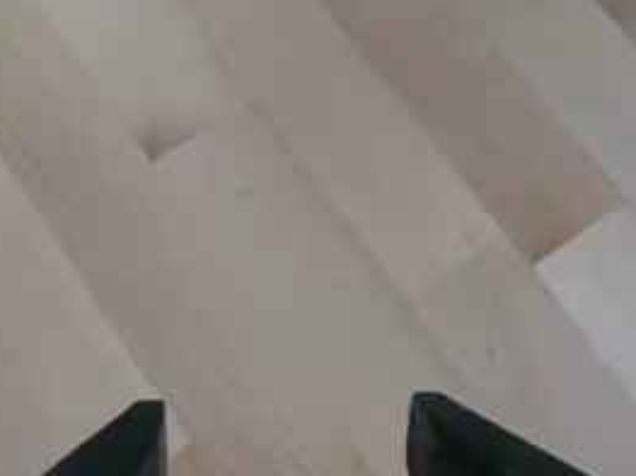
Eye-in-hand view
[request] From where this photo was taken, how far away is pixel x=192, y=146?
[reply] 30.5 centimetres
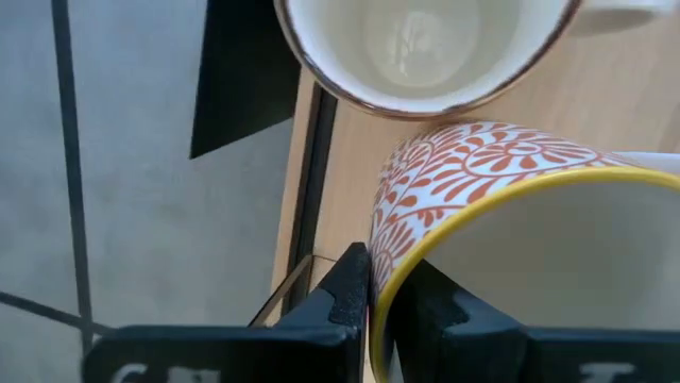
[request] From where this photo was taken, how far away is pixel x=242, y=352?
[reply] 3.5 centimetres
